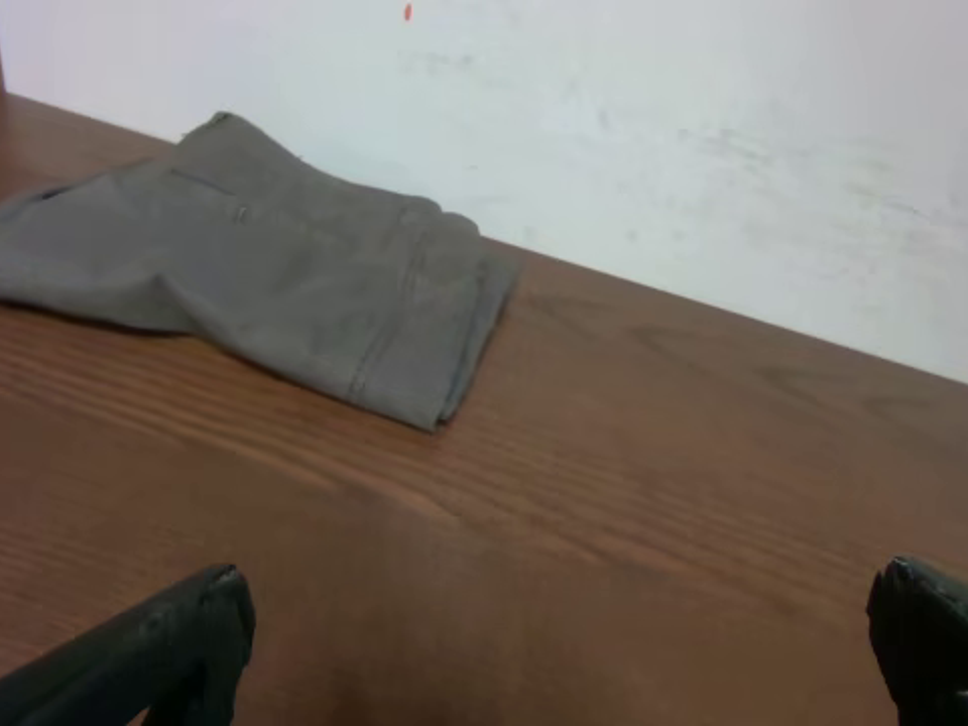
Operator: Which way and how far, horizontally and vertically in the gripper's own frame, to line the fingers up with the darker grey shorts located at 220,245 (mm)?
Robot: left by 217 mm; down by 41 mm
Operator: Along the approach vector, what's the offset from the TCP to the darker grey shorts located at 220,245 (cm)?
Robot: ~33.0 cm
